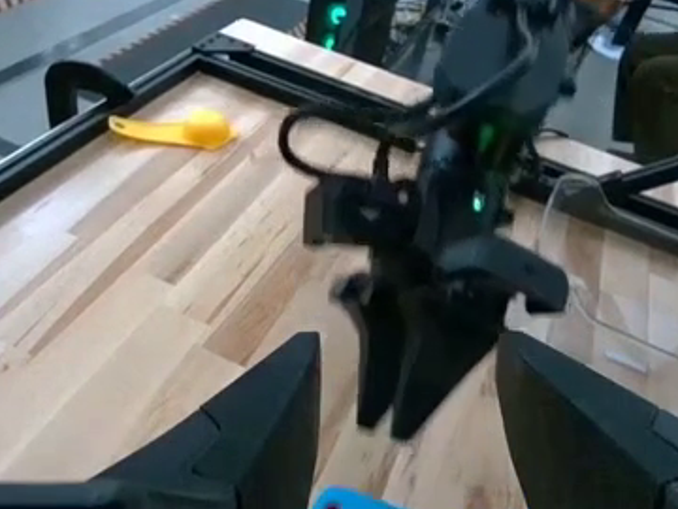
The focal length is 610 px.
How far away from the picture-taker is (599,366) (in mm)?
544

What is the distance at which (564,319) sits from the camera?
58.3cm

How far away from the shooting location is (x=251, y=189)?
64.0 centimetres

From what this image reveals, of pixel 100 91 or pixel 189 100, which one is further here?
pixel 189 100

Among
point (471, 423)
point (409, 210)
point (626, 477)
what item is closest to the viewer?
point (626, 477)

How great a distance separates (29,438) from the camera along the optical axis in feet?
1.32

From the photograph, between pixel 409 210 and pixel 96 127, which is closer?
pixel 409 210

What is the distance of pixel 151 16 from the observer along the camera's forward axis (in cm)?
291.5

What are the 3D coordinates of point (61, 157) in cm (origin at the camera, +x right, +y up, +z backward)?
(-27.5, 9.6, -61.3)

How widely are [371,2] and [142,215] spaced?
1596mm

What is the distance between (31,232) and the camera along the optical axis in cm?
53.7

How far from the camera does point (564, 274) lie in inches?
11.21

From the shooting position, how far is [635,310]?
61.3cm

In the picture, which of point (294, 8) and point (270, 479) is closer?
point (270, 479)

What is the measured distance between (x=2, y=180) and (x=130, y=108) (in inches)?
7.00

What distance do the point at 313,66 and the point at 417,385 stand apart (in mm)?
623

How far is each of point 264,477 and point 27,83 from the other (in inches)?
102.35

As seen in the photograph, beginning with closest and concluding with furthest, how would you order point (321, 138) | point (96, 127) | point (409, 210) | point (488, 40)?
point (488, 40), point (409, 210), point (96, 127), point (321, 138)

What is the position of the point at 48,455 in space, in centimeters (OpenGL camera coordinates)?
(-18.7, -12.9, -39.7)

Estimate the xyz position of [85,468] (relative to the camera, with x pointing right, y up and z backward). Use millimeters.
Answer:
(-162, -137, -396)

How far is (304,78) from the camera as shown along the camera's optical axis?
808mm

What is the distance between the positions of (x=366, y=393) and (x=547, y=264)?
0.444 feet

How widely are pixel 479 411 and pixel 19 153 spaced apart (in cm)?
47.9
